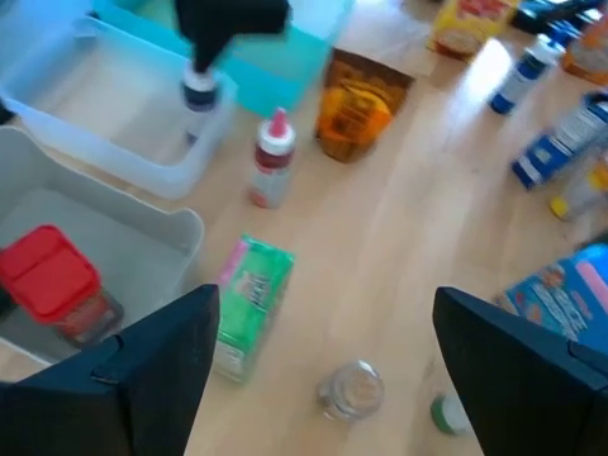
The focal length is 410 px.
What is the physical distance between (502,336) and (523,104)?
58.2 cm

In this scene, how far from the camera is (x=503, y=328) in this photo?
0.261 feet

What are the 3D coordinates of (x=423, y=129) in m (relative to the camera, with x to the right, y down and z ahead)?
(0.146, -0.120, 0.509)

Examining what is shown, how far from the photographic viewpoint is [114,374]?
0.059m

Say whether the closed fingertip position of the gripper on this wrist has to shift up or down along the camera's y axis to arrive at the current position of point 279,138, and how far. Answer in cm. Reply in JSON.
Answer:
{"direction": "up", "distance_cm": 9.4}

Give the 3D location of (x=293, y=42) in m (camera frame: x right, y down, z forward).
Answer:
(-0.015, -0.245, 0.541)

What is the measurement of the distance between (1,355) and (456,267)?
416 millimetres

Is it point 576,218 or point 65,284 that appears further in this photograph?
point 576,218

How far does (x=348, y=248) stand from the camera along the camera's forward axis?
0.413 meters

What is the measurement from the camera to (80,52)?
452 millimetres

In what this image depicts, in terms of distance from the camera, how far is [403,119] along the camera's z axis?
51.1 centimetres

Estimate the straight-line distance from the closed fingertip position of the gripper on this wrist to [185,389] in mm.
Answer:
43

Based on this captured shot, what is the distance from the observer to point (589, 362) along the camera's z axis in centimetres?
6.7

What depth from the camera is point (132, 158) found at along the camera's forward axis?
13.84 inches

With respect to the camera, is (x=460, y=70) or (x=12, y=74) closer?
(x=12, y=74)

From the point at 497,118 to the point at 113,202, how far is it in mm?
474

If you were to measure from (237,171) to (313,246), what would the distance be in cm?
11.4

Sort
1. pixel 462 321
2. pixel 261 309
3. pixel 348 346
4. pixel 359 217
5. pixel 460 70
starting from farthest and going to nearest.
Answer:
1. pixel 460 70
2. pixel 359 217
3. pixel 348 346
4. pixel 261 309
5. pixel 462 321

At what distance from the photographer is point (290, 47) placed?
0.535m

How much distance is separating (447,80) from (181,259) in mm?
424

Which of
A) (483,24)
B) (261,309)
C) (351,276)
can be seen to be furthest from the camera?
(483,24)

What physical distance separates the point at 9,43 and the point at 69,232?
1.634m

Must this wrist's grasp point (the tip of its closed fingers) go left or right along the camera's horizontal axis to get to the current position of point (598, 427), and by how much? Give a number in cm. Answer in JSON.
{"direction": "right", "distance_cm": 3.5}

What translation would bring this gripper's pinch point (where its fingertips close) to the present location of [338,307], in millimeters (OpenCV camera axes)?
(26, 54, 273)

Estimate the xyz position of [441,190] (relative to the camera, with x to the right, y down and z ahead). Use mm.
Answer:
(155, -42, 470)

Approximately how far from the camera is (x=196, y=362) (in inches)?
3.45

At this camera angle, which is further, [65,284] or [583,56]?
[583,56]
